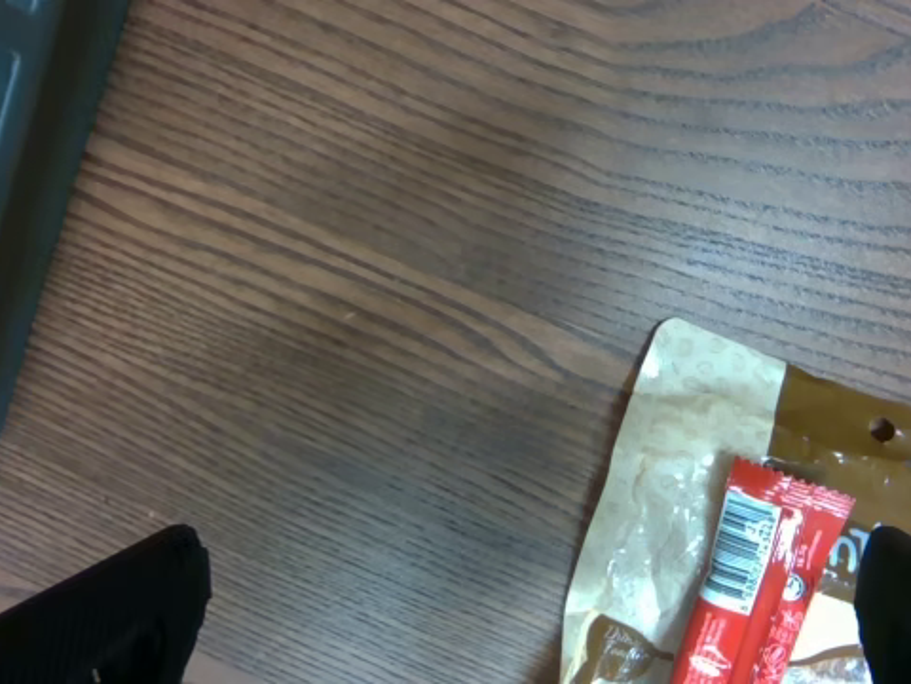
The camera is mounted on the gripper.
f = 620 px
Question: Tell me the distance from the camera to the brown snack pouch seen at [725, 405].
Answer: about 19 cm

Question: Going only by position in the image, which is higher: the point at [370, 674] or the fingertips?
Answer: the fingertips

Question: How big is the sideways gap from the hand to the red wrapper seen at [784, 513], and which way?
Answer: right 7 cm

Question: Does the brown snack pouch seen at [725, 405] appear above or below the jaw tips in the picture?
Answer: above

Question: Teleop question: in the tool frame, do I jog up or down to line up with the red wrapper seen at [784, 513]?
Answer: down

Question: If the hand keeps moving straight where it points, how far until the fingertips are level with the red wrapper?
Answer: about 6 cm

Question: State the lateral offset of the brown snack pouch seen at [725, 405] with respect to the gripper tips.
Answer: right 6 cm

